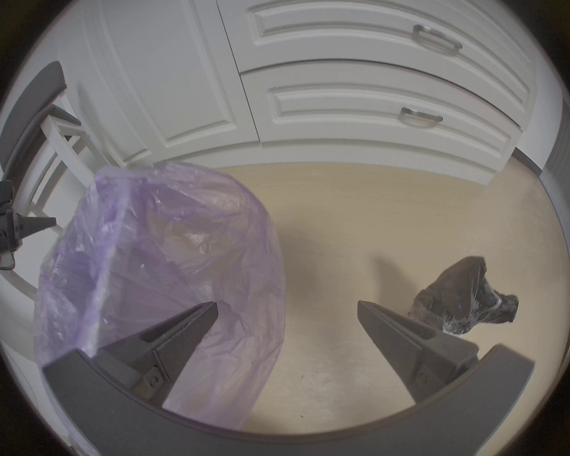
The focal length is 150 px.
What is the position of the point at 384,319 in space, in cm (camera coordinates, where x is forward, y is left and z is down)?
(6.5, -5.3, 4.8)

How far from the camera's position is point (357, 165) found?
1.287 feet

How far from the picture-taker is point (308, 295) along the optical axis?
0.246m

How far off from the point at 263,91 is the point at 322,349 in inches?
19.88

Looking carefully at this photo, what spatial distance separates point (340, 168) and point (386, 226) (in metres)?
0.207

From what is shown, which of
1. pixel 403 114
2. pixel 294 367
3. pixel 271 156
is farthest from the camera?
pixel 271 156

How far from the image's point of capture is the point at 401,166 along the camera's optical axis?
1.181 ft

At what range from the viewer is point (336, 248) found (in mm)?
282

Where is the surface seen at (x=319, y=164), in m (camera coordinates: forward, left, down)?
(0.417, -0.100, -0.182)

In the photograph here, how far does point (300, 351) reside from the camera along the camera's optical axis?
20.0cm

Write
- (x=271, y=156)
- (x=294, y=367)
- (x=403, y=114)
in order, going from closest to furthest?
(x=294, y=367)
(x=403, y=114)
(x=271, y=156)

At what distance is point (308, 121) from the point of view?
317 mm

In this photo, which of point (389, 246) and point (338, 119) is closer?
point (389, 246)

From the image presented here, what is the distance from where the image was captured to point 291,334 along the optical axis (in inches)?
8.57

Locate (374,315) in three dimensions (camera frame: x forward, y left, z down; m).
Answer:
(0.073, -0.052, 0.050)

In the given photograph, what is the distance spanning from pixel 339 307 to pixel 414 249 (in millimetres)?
190

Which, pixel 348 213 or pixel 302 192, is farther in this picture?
pixel 302 192

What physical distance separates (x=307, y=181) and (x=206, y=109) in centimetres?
33.3

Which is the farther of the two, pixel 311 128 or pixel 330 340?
pixel 311 128

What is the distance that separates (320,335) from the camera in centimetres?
20.9

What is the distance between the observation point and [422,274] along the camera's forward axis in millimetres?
219

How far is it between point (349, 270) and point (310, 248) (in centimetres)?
8.2

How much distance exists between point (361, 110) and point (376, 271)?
1.105ft
